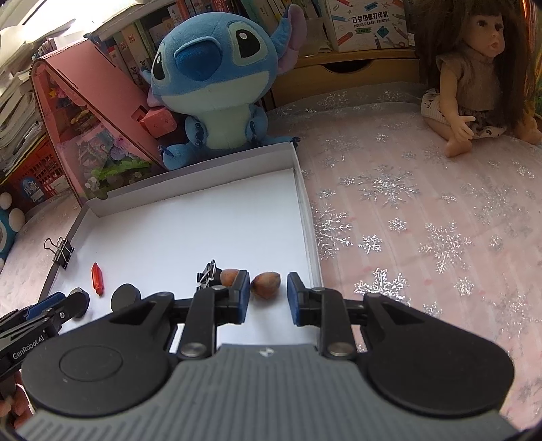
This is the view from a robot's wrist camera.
I'd like the distance from the camera to the spot at pixel <73, 247>. Answer in m.
0.254 meters
Depth reading at the spot at pixel <425, 49>, in m?
0.220 meters
Let me know the depth of the spot at pixel <349, 174>. Answer in m.
0.243 meters
What's the distance between the spot at pixel <73, 247> and the spot at pixel <114, 154>, in m?
0.135 meters
The spot at pixel <333, 301> — depth, in m?
0.084 meters
Check if the spot at pixel <308, 358> is closer to camera than the spot at pixel <114, 154>.
yes
Tell me the distance from the viewpoint to the spot at pixel <197, 252>. Answer in m.
0.221 meters
